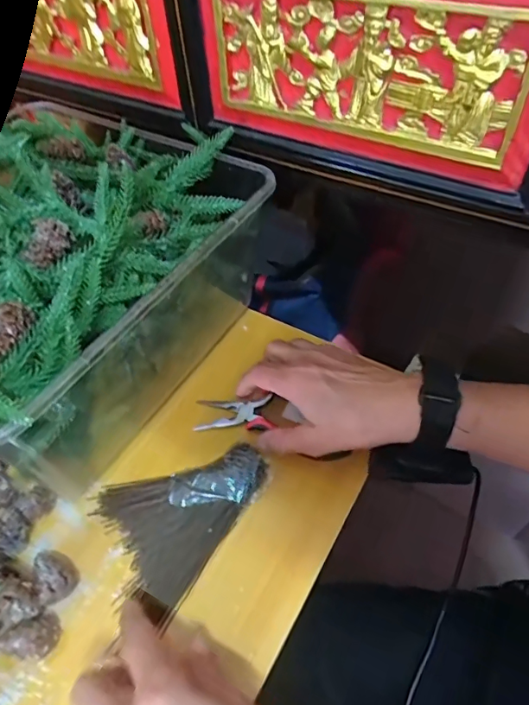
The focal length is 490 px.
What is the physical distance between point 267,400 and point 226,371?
96 millimetres

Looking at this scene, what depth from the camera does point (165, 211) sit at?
395 millimetres

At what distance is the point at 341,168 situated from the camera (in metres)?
0.388

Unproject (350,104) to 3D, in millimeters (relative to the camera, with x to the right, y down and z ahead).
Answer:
(62, -178, 352)

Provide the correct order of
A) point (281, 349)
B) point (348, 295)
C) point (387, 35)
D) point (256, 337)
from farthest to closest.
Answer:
1. point (348, 295)
2. point (256, 337)
3. point (281, 349)
4. point (387, 35)

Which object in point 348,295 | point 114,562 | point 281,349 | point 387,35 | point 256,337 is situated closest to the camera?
point 387,35

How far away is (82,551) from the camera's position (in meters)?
0.354

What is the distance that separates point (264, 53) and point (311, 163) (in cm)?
8.5

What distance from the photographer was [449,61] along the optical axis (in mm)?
301

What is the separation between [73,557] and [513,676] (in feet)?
1.166

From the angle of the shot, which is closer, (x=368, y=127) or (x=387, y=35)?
(x=387, y=35)

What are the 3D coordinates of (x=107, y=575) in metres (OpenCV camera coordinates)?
(-0.110, 0.157, 0.344)

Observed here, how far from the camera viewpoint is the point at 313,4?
31.6 cm

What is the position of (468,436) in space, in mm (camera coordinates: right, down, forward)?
(132, 54, 317)

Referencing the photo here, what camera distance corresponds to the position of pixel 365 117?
1.149ft

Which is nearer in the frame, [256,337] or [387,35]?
[387,35]

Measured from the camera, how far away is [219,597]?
33.2 centimetres

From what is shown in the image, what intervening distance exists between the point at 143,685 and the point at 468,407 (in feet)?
0.787

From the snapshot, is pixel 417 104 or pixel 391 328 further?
pixel 391 328

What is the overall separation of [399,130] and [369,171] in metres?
0.039

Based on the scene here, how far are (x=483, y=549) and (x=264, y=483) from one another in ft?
2.070

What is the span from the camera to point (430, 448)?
0.342 m

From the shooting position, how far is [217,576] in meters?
0.339
